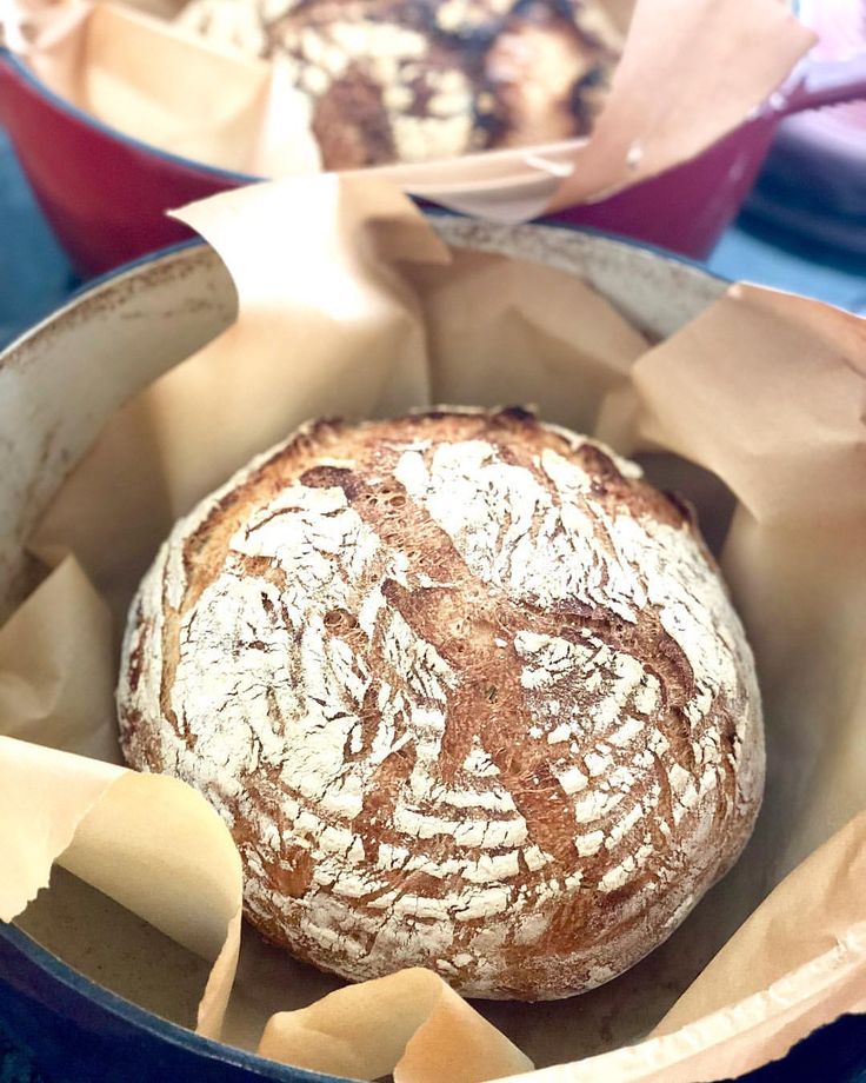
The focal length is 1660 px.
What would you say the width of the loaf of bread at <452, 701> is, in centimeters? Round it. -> 22 centimetres
